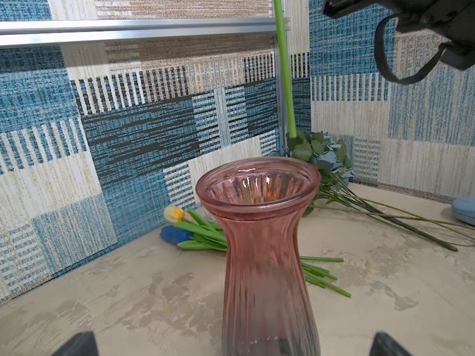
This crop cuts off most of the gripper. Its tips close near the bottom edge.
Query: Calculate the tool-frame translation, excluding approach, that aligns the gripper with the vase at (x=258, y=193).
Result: 3cm right / 4cm down.
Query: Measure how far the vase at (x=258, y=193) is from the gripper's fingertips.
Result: 18cm.
